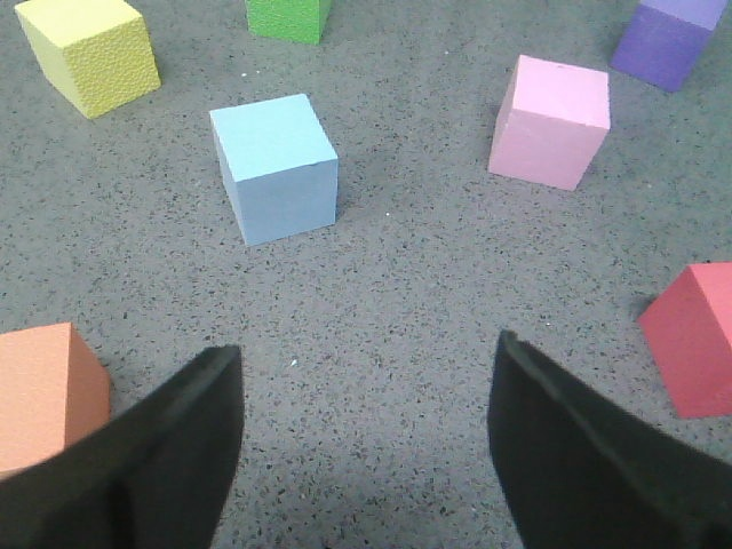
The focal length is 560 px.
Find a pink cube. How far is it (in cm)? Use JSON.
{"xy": [553, 125], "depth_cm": 36.2}
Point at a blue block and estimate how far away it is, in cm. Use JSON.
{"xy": [278, 159], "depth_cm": 31.4}
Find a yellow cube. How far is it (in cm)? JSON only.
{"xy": [89, 45], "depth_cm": 37.1}
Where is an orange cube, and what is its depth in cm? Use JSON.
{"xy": [54, 382], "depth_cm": 23.0}
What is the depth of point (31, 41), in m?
0.396
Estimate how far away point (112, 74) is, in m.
0.396
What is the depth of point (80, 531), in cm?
6.2
